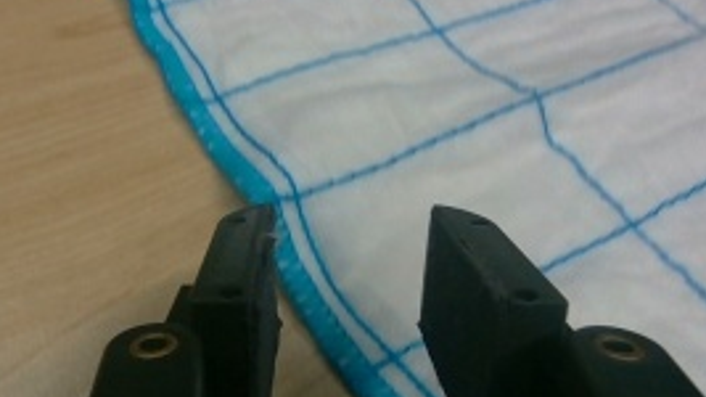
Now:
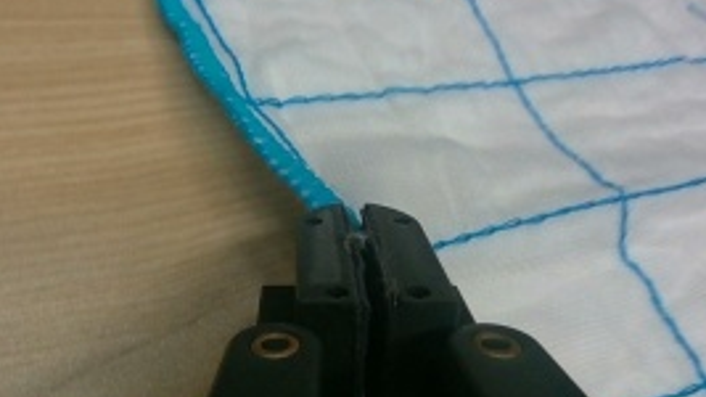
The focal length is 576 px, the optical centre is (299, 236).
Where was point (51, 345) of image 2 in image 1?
[14, 333]
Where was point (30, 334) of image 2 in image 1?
out of view
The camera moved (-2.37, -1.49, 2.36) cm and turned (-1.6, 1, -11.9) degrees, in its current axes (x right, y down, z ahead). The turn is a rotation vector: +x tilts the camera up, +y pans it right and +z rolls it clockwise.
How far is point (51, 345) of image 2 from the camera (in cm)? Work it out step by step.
Match in image 1: (14, 333)
Lens distortion: small
With the camera's turn undone = (14, 333) rotated by (1.6, -1, 11.9) degrees = (-10, 255)
Shift in y = 255 - 345 = -90 px
Pixels from centre = 255 - 236 = 19 px
Depth = (focal length · move down - pixels from centre · move ahead) / shift = (576 · (-1.49) - 19 · 2.36) / (-90) = (-858.24 - 44.84) / (-90) = -903.08 / (-90) = 10.0 cm
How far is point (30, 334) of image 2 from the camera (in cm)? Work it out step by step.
Match in image 1: out of view, so can't triangulate
Depth ≈ 10.1 cm
